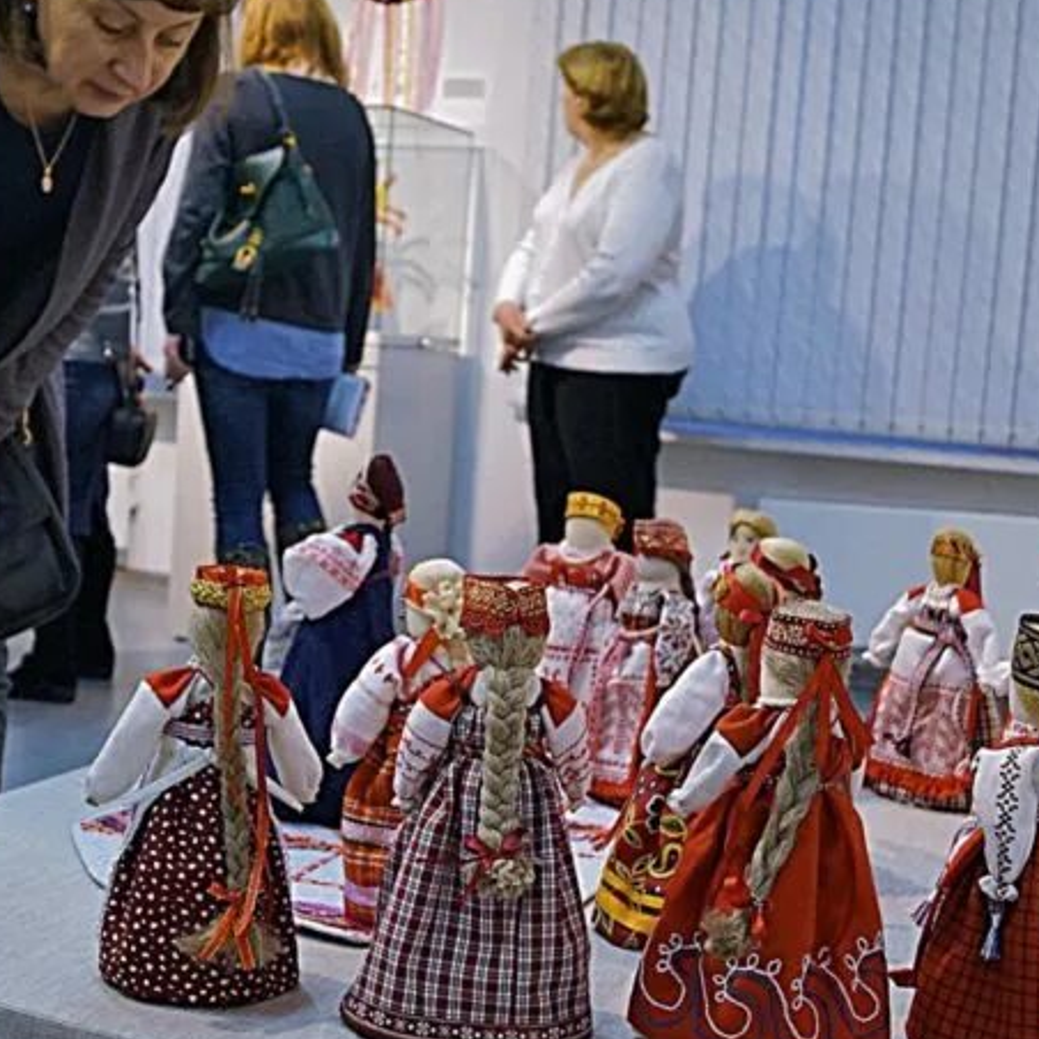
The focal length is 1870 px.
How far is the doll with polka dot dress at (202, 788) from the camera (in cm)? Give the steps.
Endpoints: (227, 565), (179, 1008)
Actual size ~ 31.5 cm
Size in the image = sqrt((227 - 179)**2 + (1008 - 565)**2) = 446 px
Distance from the camera = focal length * actual size / size in the image = 1870 * 31.5 / 446 = 132.1 cm
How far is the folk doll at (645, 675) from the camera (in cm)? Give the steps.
Endpoints: (680, 524), (613, 805)
Actual size ~ 29.9 cm
Size in the image = sqrt((680 - 613)**2 + (805 - 524)**2) = 289 px
Distance from the camera = focal length * actual size / size in the image = 1870 * 29.9 / 289 = 193.5 cm
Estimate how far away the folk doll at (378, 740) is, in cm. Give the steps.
Endpoints: (464, 569), (338, 928)
Actual size ~ 29.6 cm
Size in the image = sqrt((464 - 338)**2 + (928 - 569)**2) = 380 px
Distance from the camera = focal length * actual size / size in the image = 1870 * 29.6 / 380 = 145.7 cm
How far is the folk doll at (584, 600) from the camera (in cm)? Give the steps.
Endpoints: (596, 494), (551, 681)
Actual size ~ 20.5 cm
Size in the image = sqrt((596 - 551)**2 + (681 - 494)**2) = 192 px
Distance from the camera = focal length * actual size / size in the image = 1870 * 20.5 / 192 = 199.7 cm
